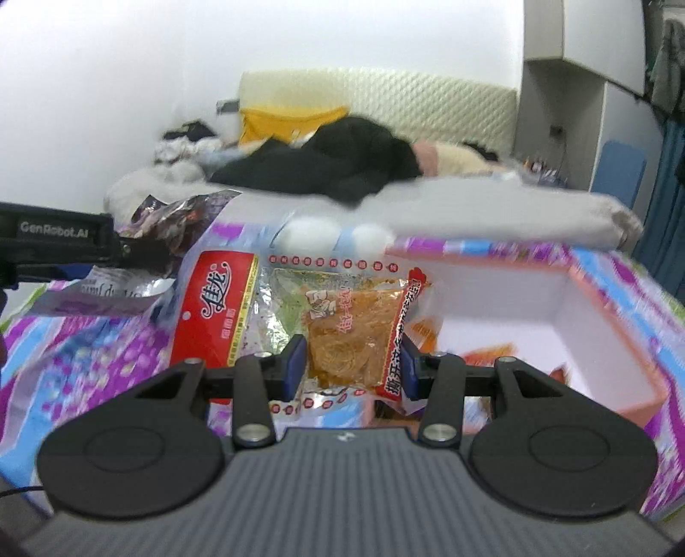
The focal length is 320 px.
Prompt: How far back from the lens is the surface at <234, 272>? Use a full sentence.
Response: From where the picture was taken, the surface at <234, 272> is about 17.1cm away.

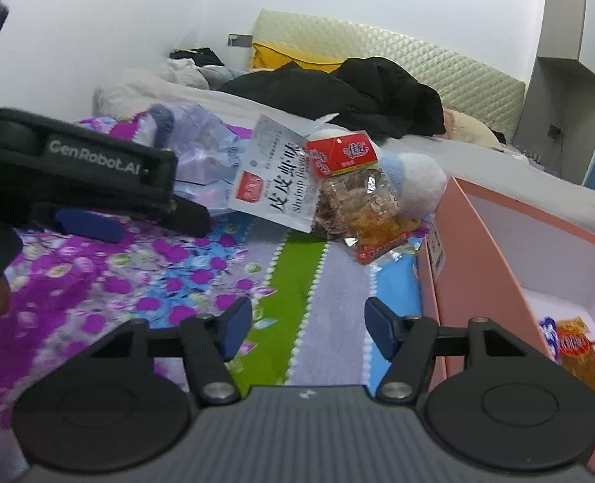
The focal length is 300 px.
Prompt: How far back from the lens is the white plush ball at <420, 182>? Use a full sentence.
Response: From where the picture was taken, the white plush ball at <420, 182> is about 38.1cm away.

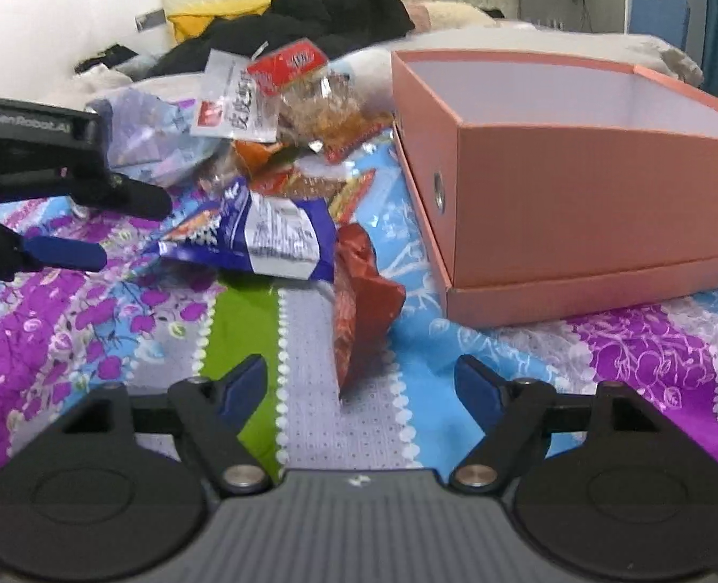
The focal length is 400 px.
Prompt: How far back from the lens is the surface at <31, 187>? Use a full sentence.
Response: From where the picture was taken, the surface at <31, 187> is about 11.0cm away.

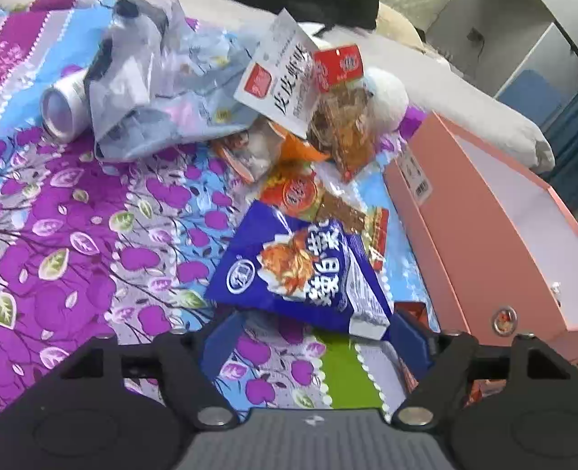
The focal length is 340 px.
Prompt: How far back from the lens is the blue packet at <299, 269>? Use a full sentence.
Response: From where the picture was taken, the blue packet at <299, 269> is about 22.3cm away.

